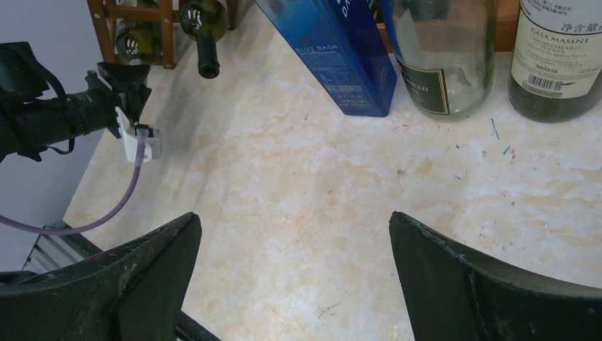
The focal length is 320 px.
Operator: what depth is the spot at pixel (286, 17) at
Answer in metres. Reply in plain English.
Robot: The spot at pixel (286, 17) appears at a camera distance of 0.26 m.
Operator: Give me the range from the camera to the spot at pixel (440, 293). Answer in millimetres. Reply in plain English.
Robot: The spot at pixel (440, 293) lies at roughly 96 mm from the camera.
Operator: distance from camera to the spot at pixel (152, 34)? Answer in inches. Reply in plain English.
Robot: In camera coordinates, the spot at pixel (152, 34) has a depth of 22 in.
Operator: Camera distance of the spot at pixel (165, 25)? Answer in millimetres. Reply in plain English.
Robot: The range from the camera to the spot at pixel (165, 25) is 552 mm.
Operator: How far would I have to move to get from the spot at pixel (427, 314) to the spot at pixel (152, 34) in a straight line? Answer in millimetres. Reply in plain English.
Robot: The direct distance between the spot at pixel (427, 314) and the spot at pixel (152, 34) works out to 631 mm.
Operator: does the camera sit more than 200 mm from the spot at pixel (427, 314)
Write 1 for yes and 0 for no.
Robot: 0
